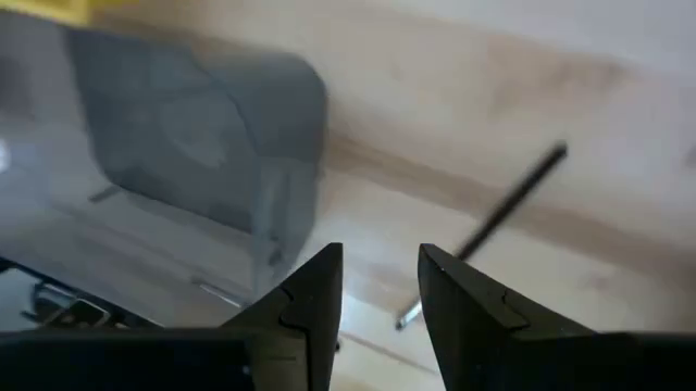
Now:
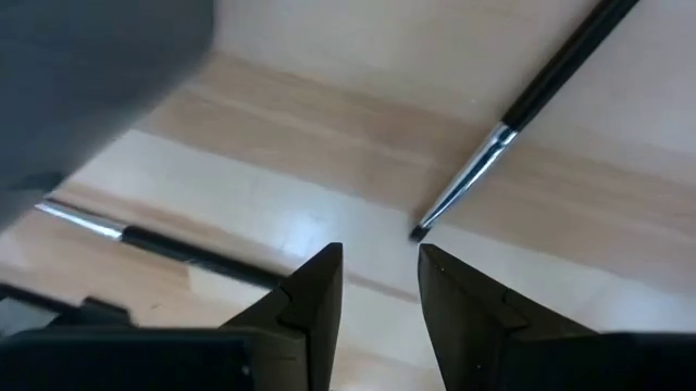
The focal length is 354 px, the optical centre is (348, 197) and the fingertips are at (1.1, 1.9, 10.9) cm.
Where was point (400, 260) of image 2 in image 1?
[392, 339]
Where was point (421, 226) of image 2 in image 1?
[401, 323]
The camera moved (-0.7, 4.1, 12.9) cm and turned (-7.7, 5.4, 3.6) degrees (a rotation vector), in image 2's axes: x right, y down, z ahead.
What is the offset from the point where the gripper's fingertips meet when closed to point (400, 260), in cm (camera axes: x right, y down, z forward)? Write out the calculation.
Same point in image 1: (392, 339)
Lens distortion: small
Without the rotation = (392, 339) rotated by (7.7, -5.4, -3.6) degrees = (364, 284)
Shift in x = 364 − 400 = -36 px
Pixels from centre = 364 − 348 = 16 px
Depth = (focal length × move right − pixels from centre × move ahead) / shift = (354 × (-0.7) − 16 × 12.9) / (-36) = (-247.8 − 206.4) / (-36) = -454.2 / (-36) = 12.6 cm
Right of the camera = (x − centre x) × depth / focal length = (400 − 348) × 12.6 / 354 = 1.9 cm
Down from the camera = (y − centre y) × depth / focal length = (260 − 197) × 12.6 / 354 = 2.2 cm
From the fingertips = (right, down, depth) − fingertips = (1.9, 2.2, 12.6) − (1.1, 1.9, 10.9) = (0.8, 0.3, 1.7) cm
Would the fingertips close on that exact spot? maybe
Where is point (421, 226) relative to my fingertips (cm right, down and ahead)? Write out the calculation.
Same point in image 1: (401, 323)
Lens distortion: small
Without the rotation = (401, 323) rotated by (7.7, -5.4, -3.6) degrees = (372, 268)
Shift in x = 372 − 421 = -49 px
Pixels from centre = 372 − 348 = 24 px
Depth = (focal length × move right − pixels from centre × move ahead) / shift = (354 × (-0.7) − 24 × 12.9) / (-49) = (-247.8 − 309.6) / (-49) = -557.4 / (-49) = 11.4 cm
Right of the camera = (x − centre x) × depth / focal length = (421 − 348) × 11.4 / 354 = 2.4 cm
Down from the camera = (y − centre y) × depth / focal length = (226 − 197) × 11.4 / 354 = 0.9 cm
From the fingertips = (right, down, depth) − fingertips = (2.4, 0.9, 11.4) − (1.1, 1.9, 10.9) = (1.3, -1.0, 0.5) cm
Would the fingertips close on that exact spot? maybe
